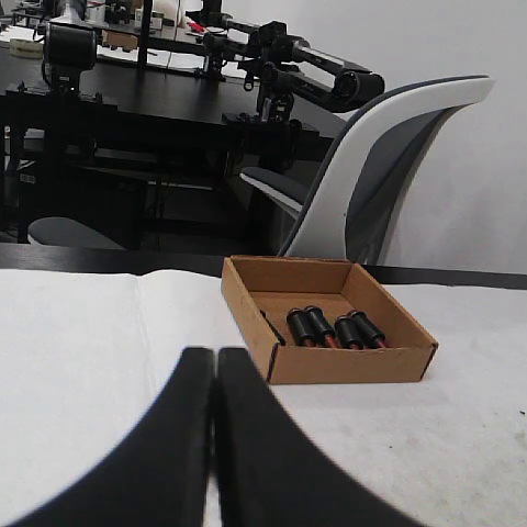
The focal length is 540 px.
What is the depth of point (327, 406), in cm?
43.1
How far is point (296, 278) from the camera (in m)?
0.59
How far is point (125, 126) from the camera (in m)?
1.25
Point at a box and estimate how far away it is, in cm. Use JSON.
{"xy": [271, 286], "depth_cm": 58.6}
